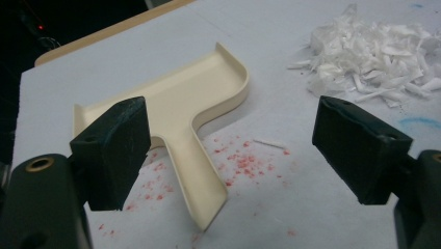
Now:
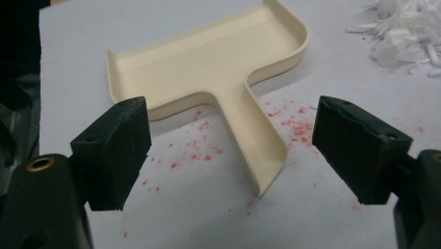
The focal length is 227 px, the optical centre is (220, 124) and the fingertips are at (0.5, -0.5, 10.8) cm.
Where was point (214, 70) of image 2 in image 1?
[170, 114]
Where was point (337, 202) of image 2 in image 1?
[275, 229]
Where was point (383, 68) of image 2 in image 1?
[317, 99]
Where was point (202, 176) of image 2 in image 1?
[153, 216]
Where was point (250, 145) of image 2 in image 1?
[195, 182]
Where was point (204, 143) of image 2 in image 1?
[157, 183]
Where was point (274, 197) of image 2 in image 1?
[217, 230]
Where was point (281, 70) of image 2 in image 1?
[229, 108]
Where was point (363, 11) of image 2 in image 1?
[301, 50]
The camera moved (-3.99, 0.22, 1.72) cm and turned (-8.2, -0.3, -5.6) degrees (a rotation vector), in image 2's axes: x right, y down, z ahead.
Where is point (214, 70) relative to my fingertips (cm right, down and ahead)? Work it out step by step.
In image 1: (170, 114)
Lens distortion: small
Corrected for the turn = (170, 114) rotated by (8.2, 0.3, 5.6) degrees = (173, 76)
Shift in x = 173 − 214 = -41 px
Pixels from centre = 173 − 220 = -47 px
Depth = (focal length × move right − pixels from centre × move ahead) / shift = (227 × (-3.99) − (-47) × 1.72) / (-41) = (-905.73 − (-80.84)) / (-41) = -824.89 / (-41) = 20.1 cm
Right of the camera = (x − centre x) × depth / focal length = (214 − 220) × 20.1 / 227 = -0.5 cm
Down from the camera = (y − centre y) × depth / focal length = (70 − 124) × 20.1 / 227 = -4.8 cm
Offset = (right, down, depth) − fingertips = (-0.5, -4.8, 20.1) − (0.5, -0.5, 10.8) = (-1.0, -4.3, 9.3) cm
Would the fingertips close on that exact spot? no
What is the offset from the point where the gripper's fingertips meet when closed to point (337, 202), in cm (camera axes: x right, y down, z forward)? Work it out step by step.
In image 1: (275, 229)
Lens distortion: small
Corrected for the turn = (275, 229) rotated by (8.2, 0.3, 5.6) degrees = (265, 196)
Shift in x = 265 − 337 = -72 px
Pixels from centre = 265 − 220 = 45 px
Depth = (focal length × move right − pixels from centre × move ahead) / shift = (227 × (-3.99) − 45 × 1.72) / (-72) = (-905.73 − 77.4) / (-72) = -983.13 / (-72) = 13.7 cm
Right of the camera = (x − centre x) × depth / focal length = (337 − 220) × 13.7 / 227 = 7.1 cm
Down from the camera = (y − centre y) × depth / focal length = (202 − 124) × 13.7 / 227 = 4.7 cm
Offset = (right, down, depth) − fingertips = (7.1, 4.7, 13.7) − (0.5, -0.5, 10.8) = (6.6, 5.2, 2.9) cm
Would the fingertips close on that exact spot? no
